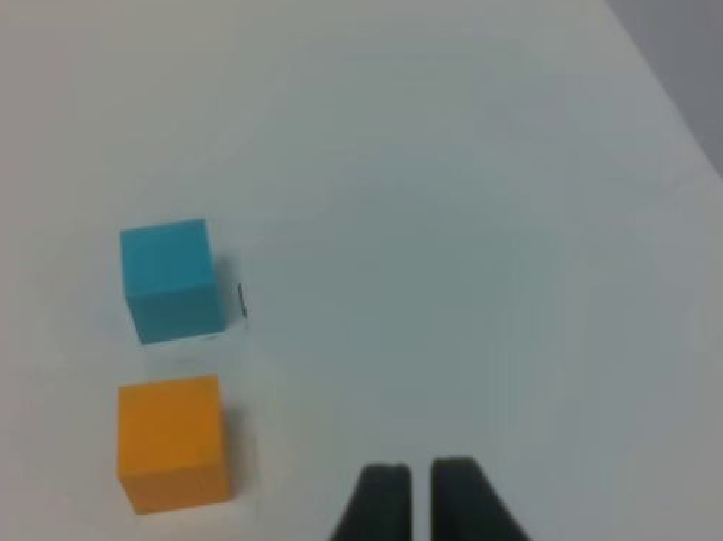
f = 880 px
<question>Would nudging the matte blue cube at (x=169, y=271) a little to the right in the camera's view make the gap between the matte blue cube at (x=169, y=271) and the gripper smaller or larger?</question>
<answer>smaller</answer>
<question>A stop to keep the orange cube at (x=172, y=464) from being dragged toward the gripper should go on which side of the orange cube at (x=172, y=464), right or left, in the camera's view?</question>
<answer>right</answer>
